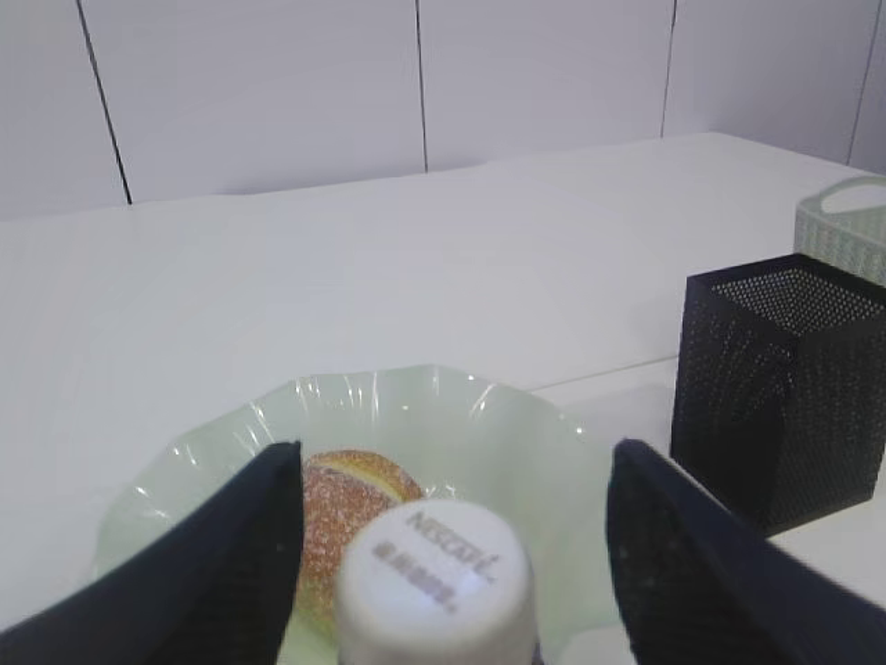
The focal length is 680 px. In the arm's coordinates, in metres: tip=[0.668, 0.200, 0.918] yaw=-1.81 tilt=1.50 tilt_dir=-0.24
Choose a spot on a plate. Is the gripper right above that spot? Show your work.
Plate: pixel (481, 442)
Where the gripper would land: (456, 489)
Gap right in the picture ≈ 0.015 m
Gap up in the picture ≈ 0.192 m
Picture right, in the arm's axes = (cos(yaw), sin(yaw)) = (cos(-1.81), sin(-1.81)) = (-0.237, -0.972)
Picture up, in the arm's axes = (-sin(yaw), cos(yaw)) = (0.972, -0.237)
Move = gap right · picture right + gap up · picture up = 0.015 · (-0.237, -0.972) + 0.192 · (0.972, -0.237) = (0.183, -0.060) m
Target = tip + move = (0.668, 0.200) + (0.183, -0.060) = (0.851, 0.140) m
Length of the move = √(0.183² + (-0.060)²) = 0.193 m
Lined up (within 0.02 m)? 0.193 ≥ 0.02, so no
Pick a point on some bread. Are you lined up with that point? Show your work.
Bread: pixel (352, 485)
Where the gripper would land: (456, 489)
Gap right in the picture ≈ -0.041 m
Gap up in the picture ≈ 0.126 m
Picture right, in the arm's axes = (cos(yaw), sin(yaw)) = (cos(-1.81), sin(-1.81)) = (-0.237, -0.972)
Picture up, in the arm's axes = (-sin(yaw), cos(yaw)) = (0.972, -0.237)
Move = gap right · picture right + gap up · picture up = -0.041 · (-0.237, -0.972) + 0.126 · (0.972, -0.237) = (0.132, 0.010) m
Target = tip + move = (0.668, 0.200) + (0.132, 0.010) = (0.800, 0.210) m
Length of the move = √(0.132² + 0.010²) = 0.132 m
Lined up (within 0.02 m)? 0.132 ≥ 0.02, so no
